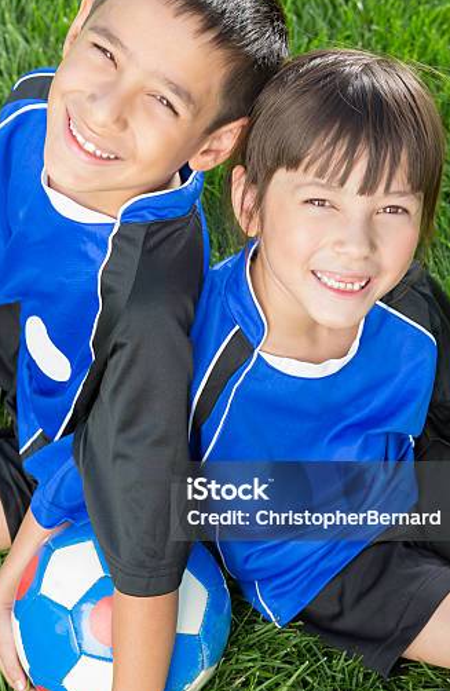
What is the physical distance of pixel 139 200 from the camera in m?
2.14

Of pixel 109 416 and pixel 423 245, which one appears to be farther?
pixel 423 245

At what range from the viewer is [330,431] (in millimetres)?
2261

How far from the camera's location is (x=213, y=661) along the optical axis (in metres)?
2.27

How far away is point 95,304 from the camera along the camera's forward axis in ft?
7.40

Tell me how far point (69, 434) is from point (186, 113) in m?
0.69

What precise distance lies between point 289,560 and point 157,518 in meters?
0.41

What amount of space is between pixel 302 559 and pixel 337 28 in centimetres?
192

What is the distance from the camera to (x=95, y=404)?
6.77 feet

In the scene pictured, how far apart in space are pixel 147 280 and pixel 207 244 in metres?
0.26

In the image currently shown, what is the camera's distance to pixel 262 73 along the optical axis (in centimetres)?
216

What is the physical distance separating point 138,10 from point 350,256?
558mm

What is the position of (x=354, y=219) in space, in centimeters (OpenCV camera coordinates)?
(22, -21, 202)

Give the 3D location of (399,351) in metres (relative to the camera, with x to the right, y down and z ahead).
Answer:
(0.33, 0.01, 2.27)

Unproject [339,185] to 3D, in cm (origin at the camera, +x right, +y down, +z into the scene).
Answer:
(19, -27, 201)

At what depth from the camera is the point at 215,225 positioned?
316cm

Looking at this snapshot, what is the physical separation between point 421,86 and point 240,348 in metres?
0.57

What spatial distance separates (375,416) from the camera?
2.28 meters

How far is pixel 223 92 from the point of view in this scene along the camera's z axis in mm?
2121
